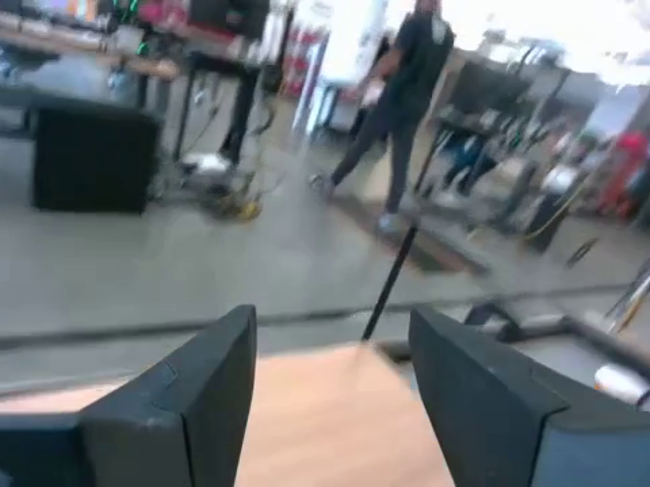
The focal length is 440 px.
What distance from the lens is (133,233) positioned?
2206 millimetres

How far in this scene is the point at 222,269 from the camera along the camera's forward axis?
2097 mm

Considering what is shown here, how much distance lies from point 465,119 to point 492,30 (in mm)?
1143

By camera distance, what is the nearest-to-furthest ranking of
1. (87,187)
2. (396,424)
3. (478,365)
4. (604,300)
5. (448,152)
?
1. (478,365)
2. (396,424)
3. (87,187)
4. (604,300)
5. (448,152)

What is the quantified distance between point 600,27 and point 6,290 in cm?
500.3

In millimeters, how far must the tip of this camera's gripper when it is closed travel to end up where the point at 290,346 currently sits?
1677

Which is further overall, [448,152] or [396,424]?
[448,152]

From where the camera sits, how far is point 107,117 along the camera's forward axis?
2.147m

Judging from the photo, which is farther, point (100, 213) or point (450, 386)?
point (100, 213)

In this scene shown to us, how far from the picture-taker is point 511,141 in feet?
14.014

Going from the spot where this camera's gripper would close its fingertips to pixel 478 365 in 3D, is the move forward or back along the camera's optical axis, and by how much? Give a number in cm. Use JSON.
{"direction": "back", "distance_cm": 3.4}

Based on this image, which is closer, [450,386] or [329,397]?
[450,386]

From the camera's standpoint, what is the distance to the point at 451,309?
2.339 metres

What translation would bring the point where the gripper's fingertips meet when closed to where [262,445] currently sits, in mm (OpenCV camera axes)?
(-46, 120, 189)

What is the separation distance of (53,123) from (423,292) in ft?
6.787

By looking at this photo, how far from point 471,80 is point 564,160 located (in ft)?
4.354

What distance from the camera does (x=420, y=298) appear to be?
2.346 meters

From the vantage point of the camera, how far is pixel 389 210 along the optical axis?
333.5 cm

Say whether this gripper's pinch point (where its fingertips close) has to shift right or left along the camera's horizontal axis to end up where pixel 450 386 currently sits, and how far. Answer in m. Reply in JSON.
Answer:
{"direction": "right", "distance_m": 0.022}

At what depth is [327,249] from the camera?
100.80 inches

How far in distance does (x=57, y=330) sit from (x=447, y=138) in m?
3.563

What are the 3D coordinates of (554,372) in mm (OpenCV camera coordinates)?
(37, 21, 74)

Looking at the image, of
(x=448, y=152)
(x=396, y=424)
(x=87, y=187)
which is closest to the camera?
(x=396, y=424)

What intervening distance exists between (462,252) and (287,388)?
9.433 feet

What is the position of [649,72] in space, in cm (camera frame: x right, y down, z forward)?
(292.4, -154.8, 415.5)

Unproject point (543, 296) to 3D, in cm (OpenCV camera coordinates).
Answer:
(133.5, 32.9, 276.9)

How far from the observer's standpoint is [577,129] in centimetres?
446.0
